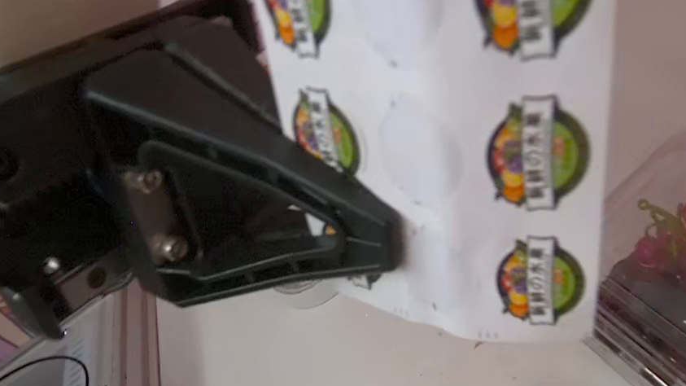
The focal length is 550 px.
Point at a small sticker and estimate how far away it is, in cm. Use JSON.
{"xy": [537, 152], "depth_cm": 11.3}
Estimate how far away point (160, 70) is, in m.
0.14
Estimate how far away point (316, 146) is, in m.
0.14
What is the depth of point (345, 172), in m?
0.14
